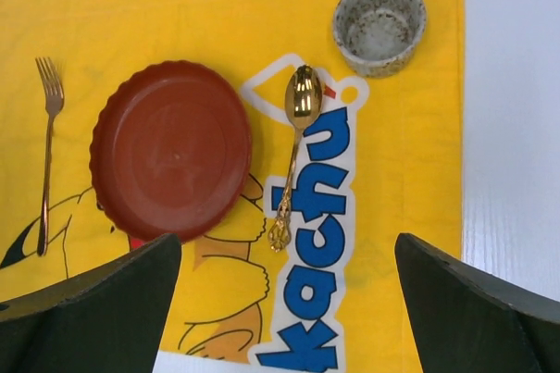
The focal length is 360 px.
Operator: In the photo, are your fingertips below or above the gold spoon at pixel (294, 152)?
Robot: below
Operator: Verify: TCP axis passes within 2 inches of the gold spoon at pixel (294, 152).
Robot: nope
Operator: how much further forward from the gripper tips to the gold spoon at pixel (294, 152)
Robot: approximately 0.156 meters
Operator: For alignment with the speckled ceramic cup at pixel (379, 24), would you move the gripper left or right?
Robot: right
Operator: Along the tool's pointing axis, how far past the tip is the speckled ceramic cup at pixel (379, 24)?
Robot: approximately 0.233 meters
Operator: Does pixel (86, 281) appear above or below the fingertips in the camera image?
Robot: below
